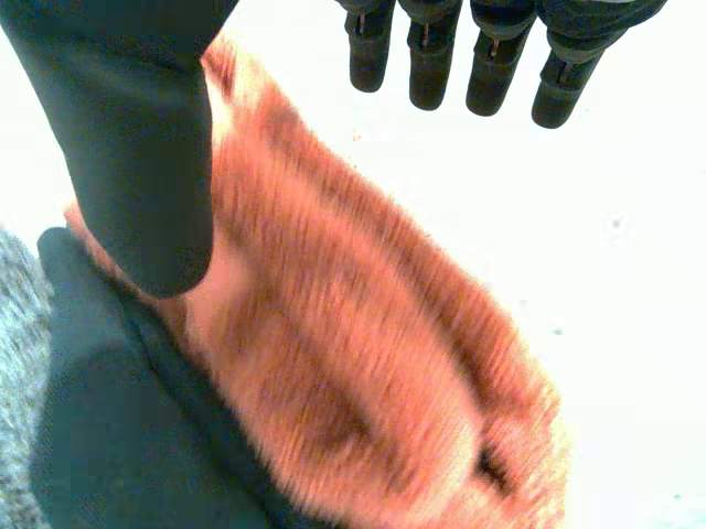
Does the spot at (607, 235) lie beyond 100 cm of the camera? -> No
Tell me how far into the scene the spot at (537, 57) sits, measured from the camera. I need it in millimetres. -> 510
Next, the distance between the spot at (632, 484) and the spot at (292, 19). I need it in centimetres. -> 70.1
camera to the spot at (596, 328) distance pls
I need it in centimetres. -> 50.3
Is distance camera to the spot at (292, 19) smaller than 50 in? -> Yes
